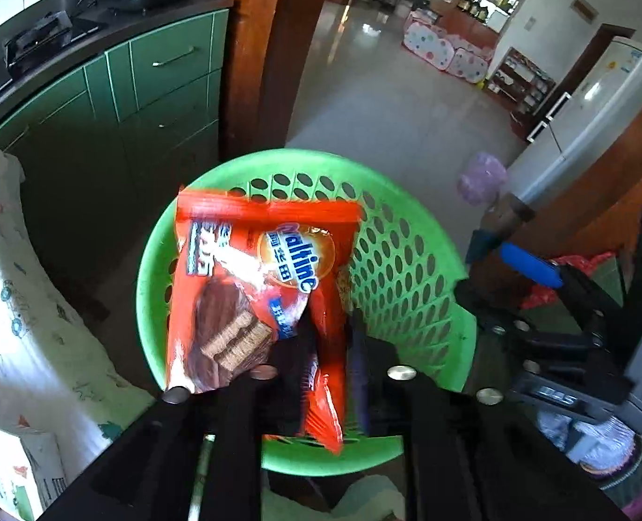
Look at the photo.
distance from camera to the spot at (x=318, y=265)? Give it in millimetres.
Depth: 114 mm.
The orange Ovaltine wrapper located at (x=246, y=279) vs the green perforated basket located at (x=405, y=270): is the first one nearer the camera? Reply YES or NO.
YES
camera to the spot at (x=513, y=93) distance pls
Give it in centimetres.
Depth: 260 cm.
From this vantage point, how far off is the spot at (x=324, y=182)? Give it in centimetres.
Somewhere near 29 cm.
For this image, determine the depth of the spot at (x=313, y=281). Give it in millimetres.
About 112 mm from the camera.
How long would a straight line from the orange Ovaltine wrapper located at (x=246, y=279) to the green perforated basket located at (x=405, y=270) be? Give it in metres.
Estimated: 0.23 m.
